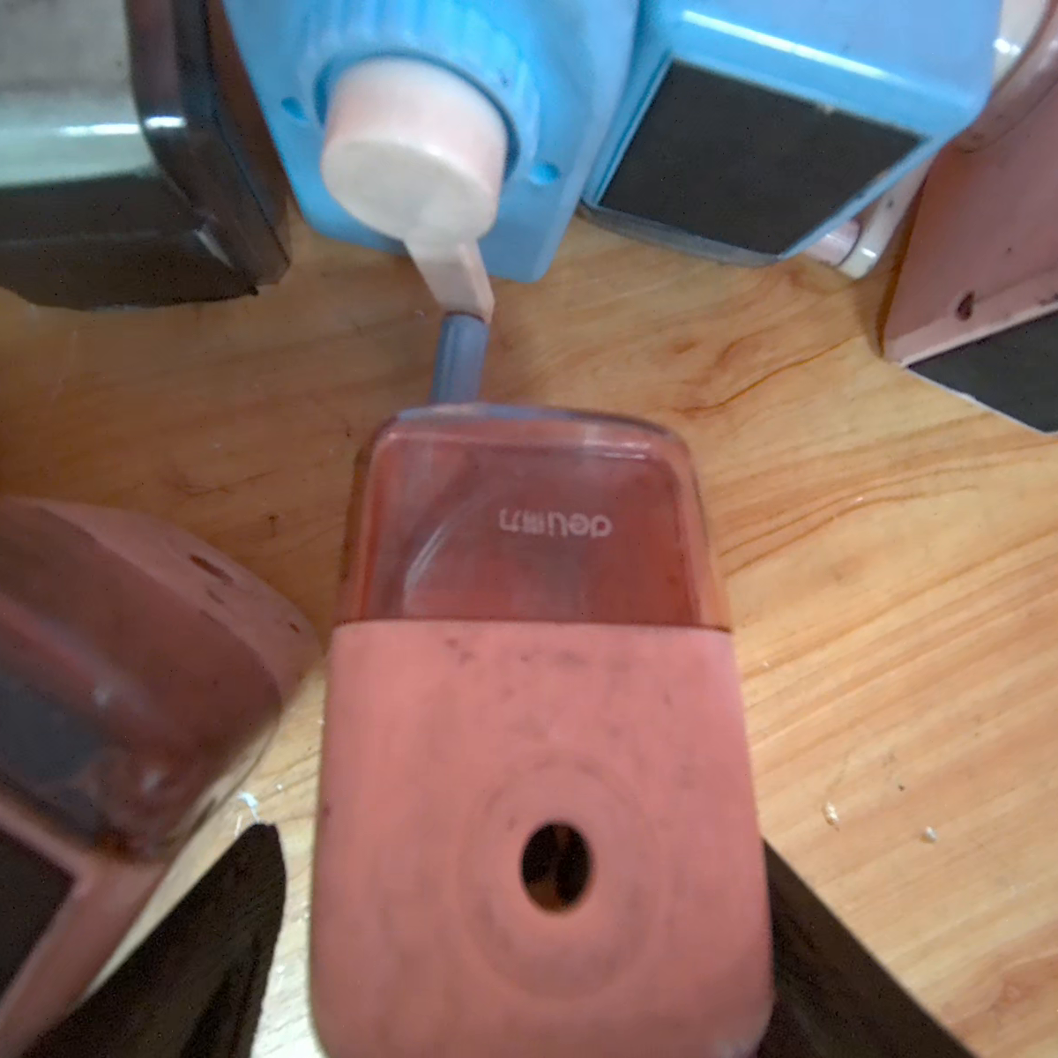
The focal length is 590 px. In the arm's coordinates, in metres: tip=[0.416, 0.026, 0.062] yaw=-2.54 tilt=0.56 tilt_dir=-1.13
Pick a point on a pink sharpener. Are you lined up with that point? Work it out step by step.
Pink sharpener: at (532, 696)
Spot straight below the gripper: (504, 855)
Gap right in the picture ≈ 0.000 m
Gap up in the picture ≈ 0.029 m
Picture right, in the arm's axes = (cos(yaw), sin(yaw)) = (cos(-2.54), sin(-2.54)) = (-0.824, -0.566)
Picture up, in the arm's axes = (-sin(yaw), cos(yaw)) = (0.566, -0.824)
Move = gap right × picture right + gap up × picture up = 0.000 × (-0.824, -0.566) + 0.029 × (0.566, -0.824) = (0.016, -0.024) m
Target = tip + move = (0.416, 0.026) + (0.016, -0.024) = (0.432, 0.002) m
Length of the move = √(0.016² + (-0.024)²) = 0.029 m
Lined up (within 0.02 m)? 0.029 ≥ 0.02, so no
